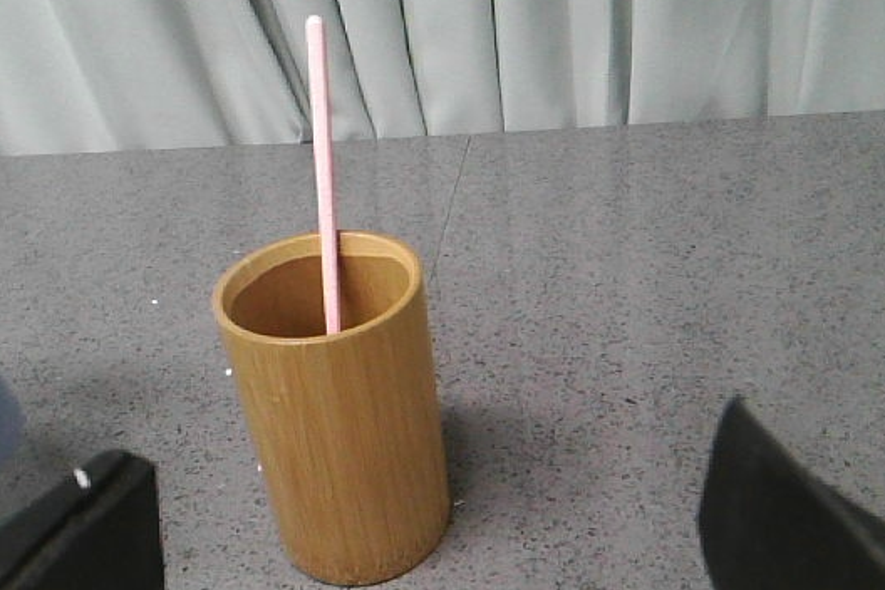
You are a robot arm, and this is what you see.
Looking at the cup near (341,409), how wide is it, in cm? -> 7.5
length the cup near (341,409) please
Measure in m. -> 0.150
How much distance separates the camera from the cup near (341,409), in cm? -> 30.3
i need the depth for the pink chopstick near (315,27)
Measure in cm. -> 33.6
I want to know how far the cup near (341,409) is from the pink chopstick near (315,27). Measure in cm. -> 15.4
